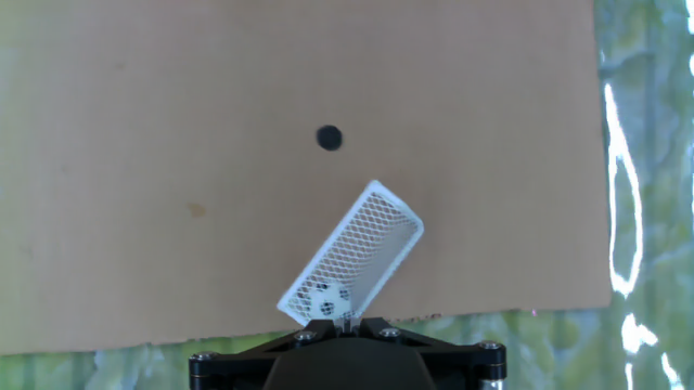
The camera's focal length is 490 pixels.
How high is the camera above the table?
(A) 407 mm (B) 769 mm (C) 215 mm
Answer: (A) 407 mm
